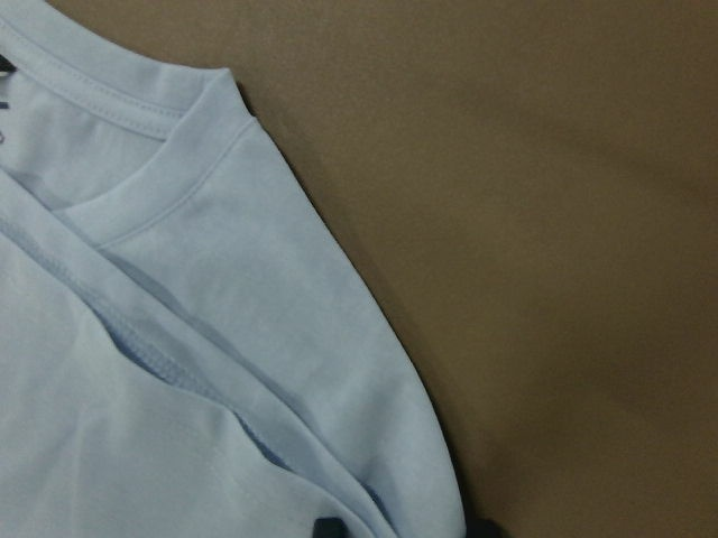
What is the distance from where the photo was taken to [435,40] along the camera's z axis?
155 millimetres

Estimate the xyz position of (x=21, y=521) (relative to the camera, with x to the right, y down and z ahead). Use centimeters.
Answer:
(-12.2, 9.2, 18.6)

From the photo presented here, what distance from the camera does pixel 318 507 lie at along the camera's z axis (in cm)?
15.3

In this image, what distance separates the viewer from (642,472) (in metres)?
0.14

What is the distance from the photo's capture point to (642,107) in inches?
5.60

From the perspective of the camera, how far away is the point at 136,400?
0.17m

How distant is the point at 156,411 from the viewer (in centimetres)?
17.3

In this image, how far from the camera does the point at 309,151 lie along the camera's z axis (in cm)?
16.3

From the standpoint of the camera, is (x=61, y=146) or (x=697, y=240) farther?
(x=61, y=146)

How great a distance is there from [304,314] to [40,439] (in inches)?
4.29

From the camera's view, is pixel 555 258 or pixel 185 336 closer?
pixel 555 258

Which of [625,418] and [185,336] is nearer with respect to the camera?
[625,418]

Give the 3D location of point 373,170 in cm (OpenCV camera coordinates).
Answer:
(0.4, -3.0, 15.9)

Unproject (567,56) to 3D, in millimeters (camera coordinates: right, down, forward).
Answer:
(58, -60, 147)

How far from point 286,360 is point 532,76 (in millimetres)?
112

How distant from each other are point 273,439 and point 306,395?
0.059 ft

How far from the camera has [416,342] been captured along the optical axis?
0.15m

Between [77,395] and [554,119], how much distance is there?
0.18 meters

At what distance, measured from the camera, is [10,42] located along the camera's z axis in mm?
188

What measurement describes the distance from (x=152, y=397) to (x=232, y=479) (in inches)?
1.51

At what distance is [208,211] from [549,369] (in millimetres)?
116
